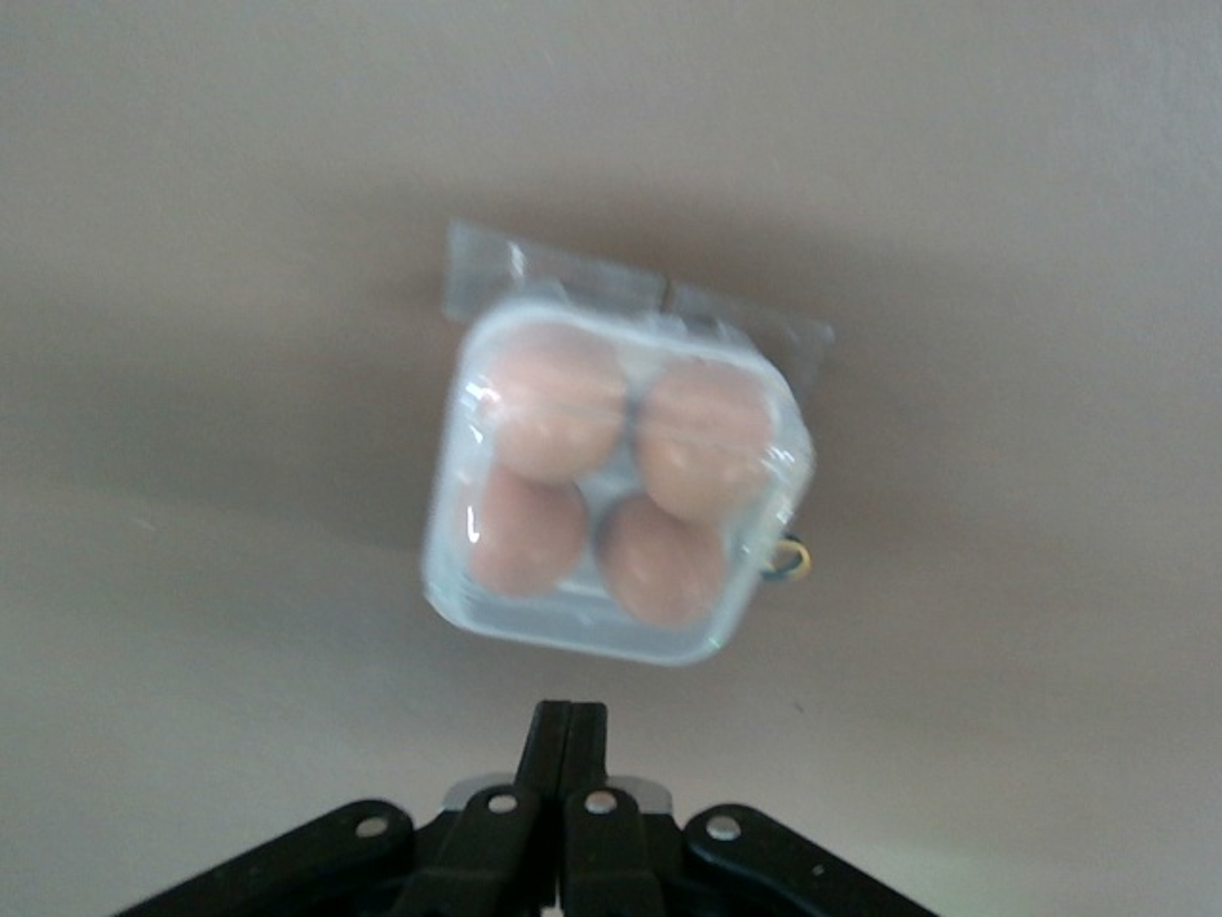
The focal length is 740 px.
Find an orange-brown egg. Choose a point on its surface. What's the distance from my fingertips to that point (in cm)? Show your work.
Where the fingertips would meet: at (570, 746), depth ≈ 16.4 cm
Orange-brown egg: at (659, 562), depth ≈ 23.1 cm
Ahead = object depth - fingertip depth = 23.1 - 16.4 = 6.7 cm
Right of the fingertips ≈ 2.4 cm
Down from the fingertips ≈ -3.2 cm
Straight-line distance = √(ahead² + right² + down²) = √(6.7² + 2.4² + (-3.2)²) = 7.8 cm
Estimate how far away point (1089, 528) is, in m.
0.297
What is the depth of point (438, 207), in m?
0.221
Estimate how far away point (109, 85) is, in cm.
20.0
